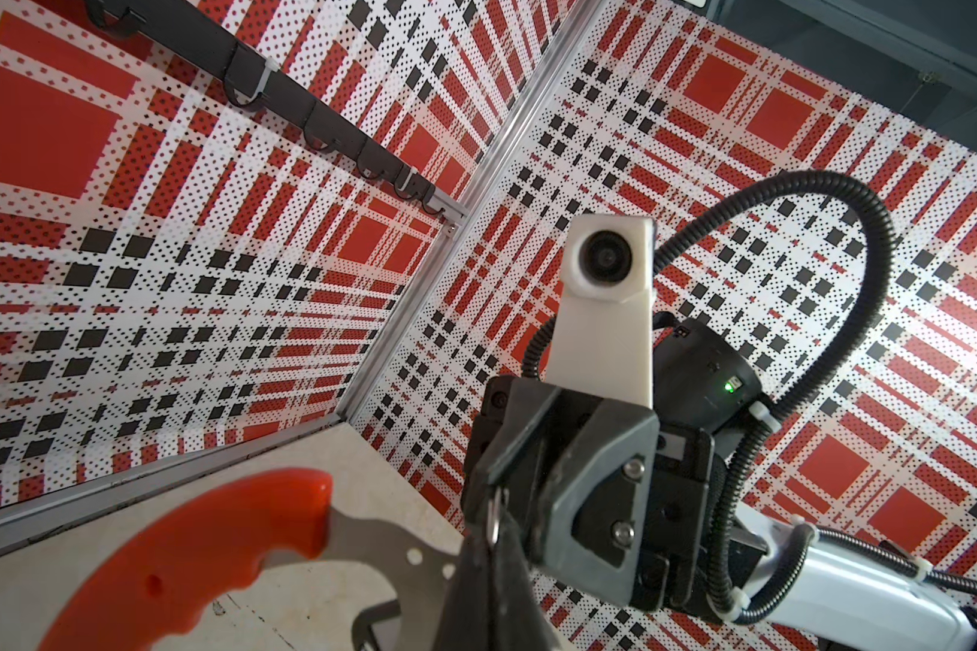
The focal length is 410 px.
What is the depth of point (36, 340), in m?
0.350
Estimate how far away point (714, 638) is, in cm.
68.6
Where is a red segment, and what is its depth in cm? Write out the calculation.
Pixel: (20, 117)
Edges: (12, 184), (51, 87)
Span in the image = sqrt((51 - 12)^2 + (184 - 87)^2) = 105 px
Actual span: about 6.9 cm
Depth = focal length * actual span / span in the image = 410 * 6.9 / 105 = 26.9 cm
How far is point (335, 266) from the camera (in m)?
0.598
